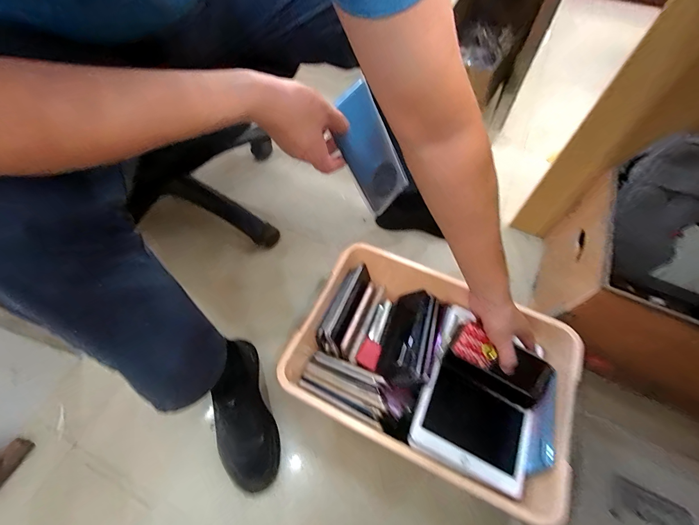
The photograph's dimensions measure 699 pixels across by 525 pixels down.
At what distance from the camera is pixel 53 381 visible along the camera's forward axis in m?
0.590

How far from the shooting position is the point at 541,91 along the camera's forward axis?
4.937 ft

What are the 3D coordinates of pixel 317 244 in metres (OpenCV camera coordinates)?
(-0.083, -0.046, 0.824)

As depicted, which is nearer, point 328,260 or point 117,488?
point 117,488

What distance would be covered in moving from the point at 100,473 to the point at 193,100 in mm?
662

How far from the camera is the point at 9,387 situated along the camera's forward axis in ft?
1.736

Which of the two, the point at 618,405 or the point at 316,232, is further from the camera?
the point at 316,232

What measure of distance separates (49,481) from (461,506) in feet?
2.303

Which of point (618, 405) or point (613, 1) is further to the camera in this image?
point (613, 1)

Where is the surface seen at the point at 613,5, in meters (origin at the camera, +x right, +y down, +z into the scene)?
(1.265, -1.226, 1.527)

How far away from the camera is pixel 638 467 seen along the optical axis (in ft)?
1.848

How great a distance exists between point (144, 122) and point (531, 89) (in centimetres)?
179.6

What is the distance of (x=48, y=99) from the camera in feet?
0.669

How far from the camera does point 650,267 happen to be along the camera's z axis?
0.640 metres

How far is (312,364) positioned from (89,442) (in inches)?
16.88

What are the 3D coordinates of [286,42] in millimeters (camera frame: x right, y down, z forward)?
(-98, -339, 494)

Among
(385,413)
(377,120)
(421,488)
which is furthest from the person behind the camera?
(421,488)

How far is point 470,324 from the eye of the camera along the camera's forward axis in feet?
1.583

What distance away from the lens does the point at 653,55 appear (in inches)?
19.39

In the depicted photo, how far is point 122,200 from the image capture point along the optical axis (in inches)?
12.93

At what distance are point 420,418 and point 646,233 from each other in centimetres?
57.1

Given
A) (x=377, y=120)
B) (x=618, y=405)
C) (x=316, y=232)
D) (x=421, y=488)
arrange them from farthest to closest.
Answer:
(x=316, y=232), (x=618, y=405), (x=421, y=488), (x=377, y=120)

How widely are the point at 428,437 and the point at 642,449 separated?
0.435 metres
